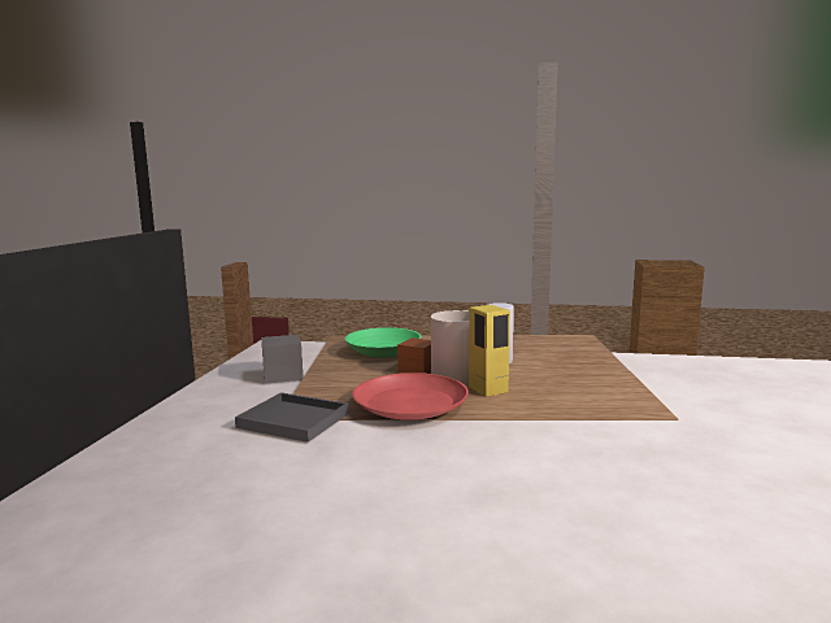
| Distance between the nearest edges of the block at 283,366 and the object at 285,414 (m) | 0.08 |
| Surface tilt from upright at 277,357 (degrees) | 0 |
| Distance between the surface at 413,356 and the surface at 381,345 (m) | 0.15 |
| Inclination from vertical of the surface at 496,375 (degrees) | 0 |
